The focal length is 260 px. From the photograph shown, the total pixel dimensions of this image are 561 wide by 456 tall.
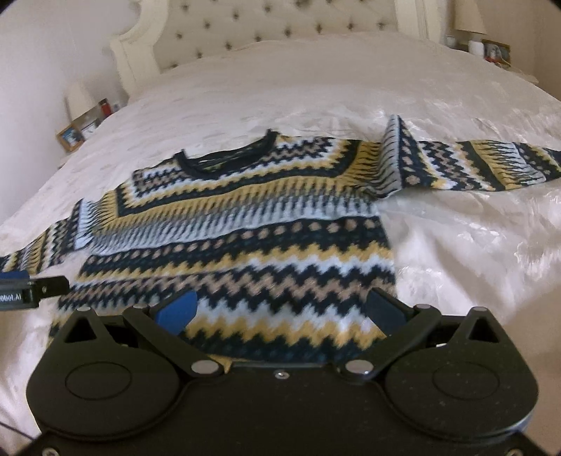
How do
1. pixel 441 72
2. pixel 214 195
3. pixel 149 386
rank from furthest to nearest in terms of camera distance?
pixel 441 72 → pixel 214 195 → pixel 149 386

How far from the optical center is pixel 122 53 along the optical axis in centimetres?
88.3

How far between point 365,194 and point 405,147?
81mm

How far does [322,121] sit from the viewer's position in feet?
1.340

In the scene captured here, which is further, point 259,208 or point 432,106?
point 432,106

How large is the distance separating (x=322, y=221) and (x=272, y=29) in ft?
3.783

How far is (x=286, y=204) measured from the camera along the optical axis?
0.267 meters

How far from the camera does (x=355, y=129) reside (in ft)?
1.210

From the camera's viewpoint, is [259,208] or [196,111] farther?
[196,111]

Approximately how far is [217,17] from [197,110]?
72.7 cm

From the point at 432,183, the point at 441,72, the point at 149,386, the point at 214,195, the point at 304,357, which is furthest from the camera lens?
the point at 441,72

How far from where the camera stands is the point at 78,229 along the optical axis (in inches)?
13.00

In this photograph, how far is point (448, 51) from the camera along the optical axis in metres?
0.603

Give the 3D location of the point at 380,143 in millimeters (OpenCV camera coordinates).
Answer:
(134, -127, 329)

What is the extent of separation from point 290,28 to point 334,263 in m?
1.207

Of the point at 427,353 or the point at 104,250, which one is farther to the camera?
the point at 104,250

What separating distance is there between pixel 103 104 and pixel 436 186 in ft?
5.171

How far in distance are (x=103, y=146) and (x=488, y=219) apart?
2.902 feet

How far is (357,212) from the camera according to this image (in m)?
0.241

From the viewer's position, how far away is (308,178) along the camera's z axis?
0.297 metres

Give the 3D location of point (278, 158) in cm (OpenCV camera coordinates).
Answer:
(-0.6, -10.4, 34.2)

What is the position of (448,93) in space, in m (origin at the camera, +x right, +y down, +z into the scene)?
(0.355, -0.305, 0.419)

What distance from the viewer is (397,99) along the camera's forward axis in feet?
1.418
